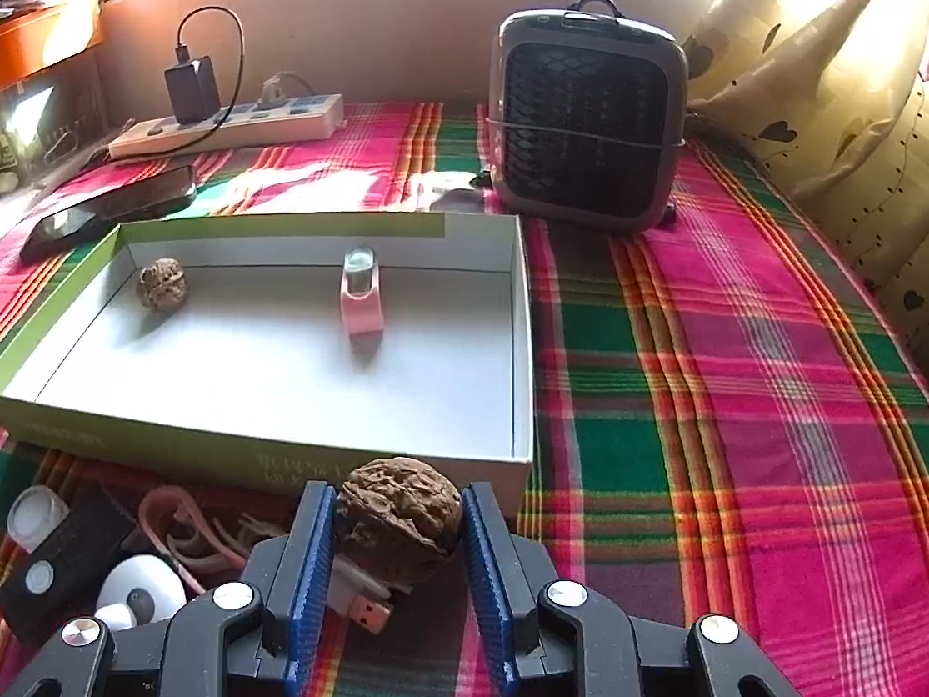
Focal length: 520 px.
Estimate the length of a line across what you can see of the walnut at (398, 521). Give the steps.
Physical size ≈ 2.9 cm
Opposite edges: (398, 458), (398, 584)
Apparent size = 584 - 458 = 126 px
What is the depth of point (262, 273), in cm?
28.4
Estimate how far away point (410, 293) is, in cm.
25.9
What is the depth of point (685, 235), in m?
0.299
